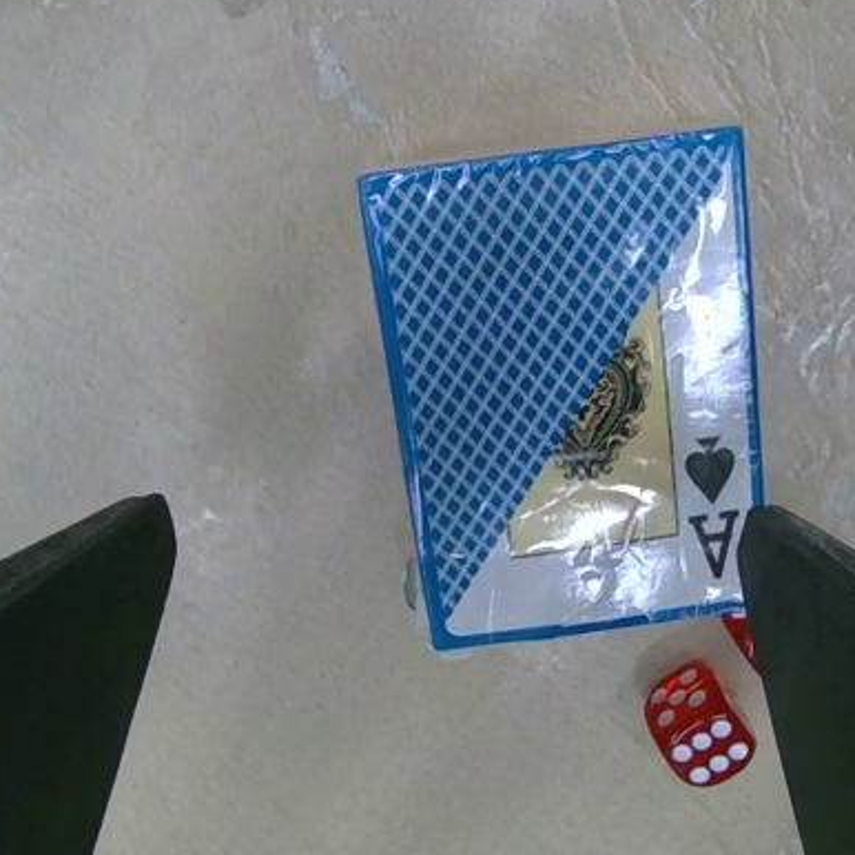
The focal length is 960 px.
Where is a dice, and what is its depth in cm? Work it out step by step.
Position in the image: (701, 736)
Opposite edges: (661, 749), (729, 707)
Size in the image = √((729 - 661)² + (749 - 707)²) = 80 px
Physical size ≈ 1.6 cm
Distance from the camera = focal length · physical size / size in the image = 960 · 1.6 / 80 = 19.2 cm
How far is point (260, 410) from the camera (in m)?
0.189
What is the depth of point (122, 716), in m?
0.129
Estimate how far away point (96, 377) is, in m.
0.185
